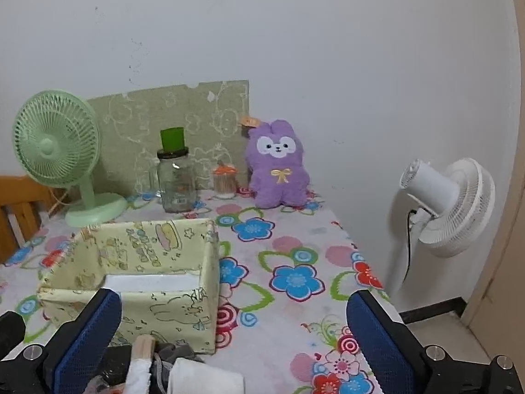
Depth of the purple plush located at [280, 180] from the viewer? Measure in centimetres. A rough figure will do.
61
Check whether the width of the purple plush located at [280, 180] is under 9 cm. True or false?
false
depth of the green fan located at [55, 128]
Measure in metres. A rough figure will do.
0.46
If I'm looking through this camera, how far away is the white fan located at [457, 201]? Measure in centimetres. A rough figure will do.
56
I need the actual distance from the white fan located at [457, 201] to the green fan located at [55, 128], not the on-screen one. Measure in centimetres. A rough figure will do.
94
